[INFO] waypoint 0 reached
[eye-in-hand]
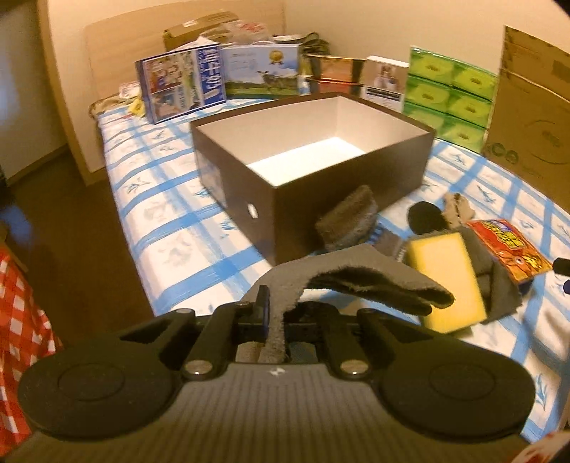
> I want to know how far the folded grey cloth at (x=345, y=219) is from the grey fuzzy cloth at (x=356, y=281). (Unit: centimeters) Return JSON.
{"answer_cm": 16.8}
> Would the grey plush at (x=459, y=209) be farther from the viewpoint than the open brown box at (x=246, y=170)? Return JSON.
{"answer": true}
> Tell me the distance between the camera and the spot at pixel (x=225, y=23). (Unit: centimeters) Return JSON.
{"answer_cm": 108.8}
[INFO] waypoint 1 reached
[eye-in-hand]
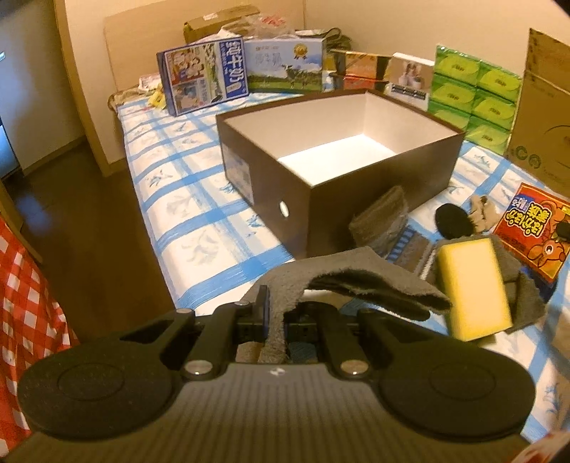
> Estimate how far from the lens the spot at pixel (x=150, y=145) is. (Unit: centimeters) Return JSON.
{"answer_cm": 60.5}
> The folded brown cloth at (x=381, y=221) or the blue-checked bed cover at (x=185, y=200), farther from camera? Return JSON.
{"answer": "blue-checked bed cover"}
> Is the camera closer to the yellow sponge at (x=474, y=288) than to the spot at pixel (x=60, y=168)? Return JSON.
{"answer": true}
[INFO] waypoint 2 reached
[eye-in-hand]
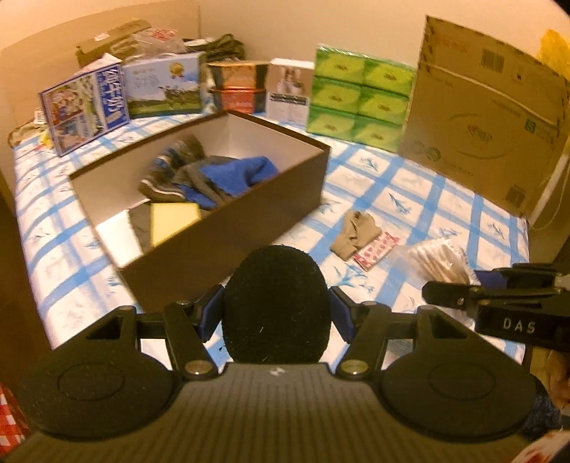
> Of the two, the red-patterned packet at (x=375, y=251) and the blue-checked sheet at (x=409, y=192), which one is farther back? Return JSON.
{"answer": "blue-checked sheet"}
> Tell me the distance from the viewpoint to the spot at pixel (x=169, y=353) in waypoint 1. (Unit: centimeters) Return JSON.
{"answer_cm": 6.5}
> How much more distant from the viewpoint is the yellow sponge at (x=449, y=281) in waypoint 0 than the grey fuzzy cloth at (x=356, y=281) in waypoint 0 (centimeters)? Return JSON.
{"answer_cm": 10.2}
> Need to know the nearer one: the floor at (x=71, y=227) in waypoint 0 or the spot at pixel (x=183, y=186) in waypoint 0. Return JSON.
{"answer": "spot at pixel (x=183, y=186) in waypoint 0"}
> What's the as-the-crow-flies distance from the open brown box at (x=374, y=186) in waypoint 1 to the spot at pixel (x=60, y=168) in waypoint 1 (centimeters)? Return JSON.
{"answer_cm": 264.0}
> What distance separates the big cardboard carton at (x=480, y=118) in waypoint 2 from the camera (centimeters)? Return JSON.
{"answer_cm": 44.8}
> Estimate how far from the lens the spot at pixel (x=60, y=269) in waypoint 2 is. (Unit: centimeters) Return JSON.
{"answer_cm": 32.0}
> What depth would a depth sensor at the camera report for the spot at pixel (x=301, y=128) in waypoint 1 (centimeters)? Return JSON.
{"answer_cm": 47.8}
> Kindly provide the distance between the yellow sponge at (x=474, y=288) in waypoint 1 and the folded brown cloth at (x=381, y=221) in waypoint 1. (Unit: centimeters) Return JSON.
{"answer_cm": 13.1}
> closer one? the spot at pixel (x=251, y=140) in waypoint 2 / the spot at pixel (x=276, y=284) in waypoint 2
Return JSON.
{"answer": "spot at pixel (x=276, y=284) in waypoint 2"}
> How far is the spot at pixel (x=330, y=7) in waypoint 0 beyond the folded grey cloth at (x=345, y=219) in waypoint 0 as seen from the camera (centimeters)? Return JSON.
{"answer_cm": 90.3}
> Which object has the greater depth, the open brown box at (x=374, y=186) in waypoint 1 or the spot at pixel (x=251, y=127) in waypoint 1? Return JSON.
{"answer": "spot at pixel (x=251, y=127) in waypoint 1"}
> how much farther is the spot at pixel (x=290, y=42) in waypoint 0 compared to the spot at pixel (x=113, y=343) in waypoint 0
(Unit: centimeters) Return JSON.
{"answer_cm": 125.1}
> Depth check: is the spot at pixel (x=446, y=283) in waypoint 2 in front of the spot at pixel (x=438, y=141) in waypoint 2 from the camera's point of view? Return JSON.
{"answer": true}
